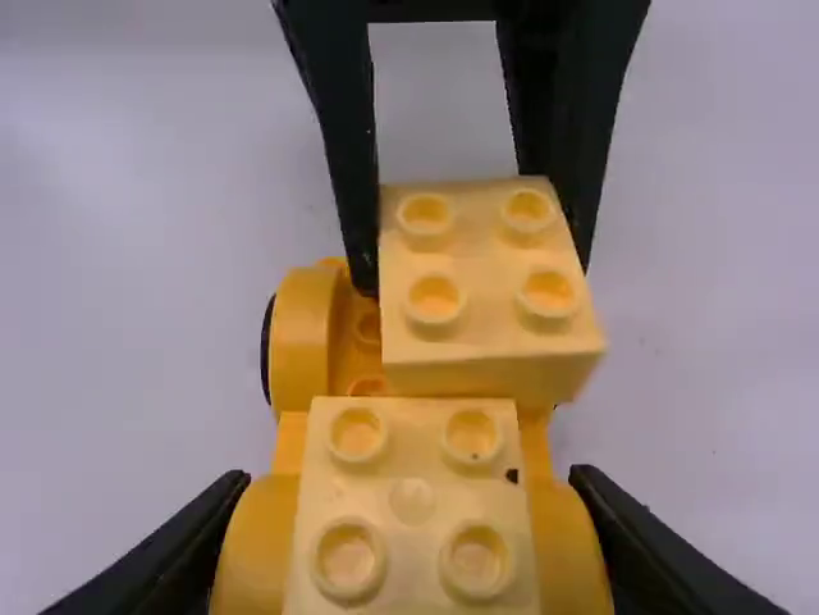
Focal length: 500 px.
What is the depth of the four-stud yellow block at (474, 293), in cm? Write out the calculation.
True size ≈ 3.3 cm
Edge pixels: (381, 297), (589, 289)
Size in the image = sqrt((589 - 381)^2 + (297 - 289)^2) = 208 px
Depth = focal length * true size / size in the image = 500 * 3.3 / 208 = 7.9 cm
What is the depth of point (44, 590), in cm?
9.7
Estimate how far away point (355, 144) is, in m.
0.081
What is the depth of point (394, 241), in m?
0.085
